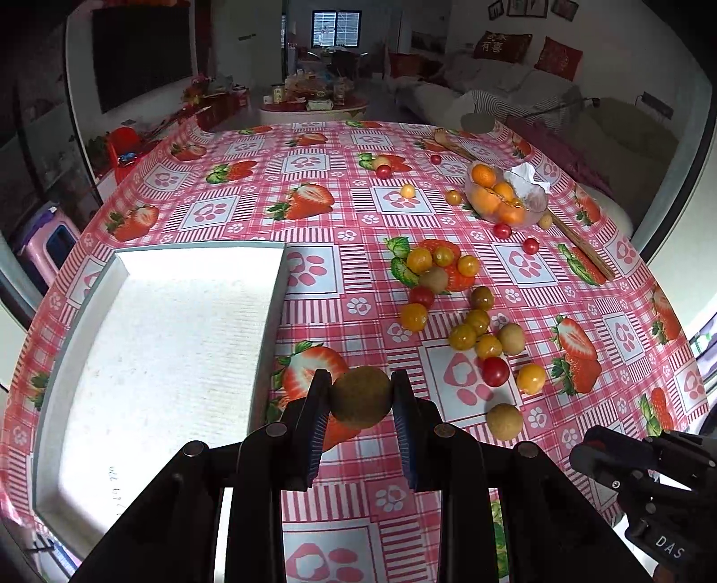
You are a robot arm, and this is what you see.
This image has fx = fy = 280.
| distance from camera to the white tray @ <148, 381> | 16 cm |
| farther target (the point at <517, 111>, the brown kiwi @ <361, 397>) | The point at <517, 111> |
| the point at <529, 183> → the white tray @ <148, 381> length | 51 cm |
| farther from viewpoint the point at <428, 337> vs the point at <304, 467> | The point at <428, 337> |
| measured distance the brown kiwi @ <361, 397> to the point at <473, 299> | 16 cm |
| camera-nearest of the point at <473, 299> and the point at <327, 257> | The point at <473, 299> |
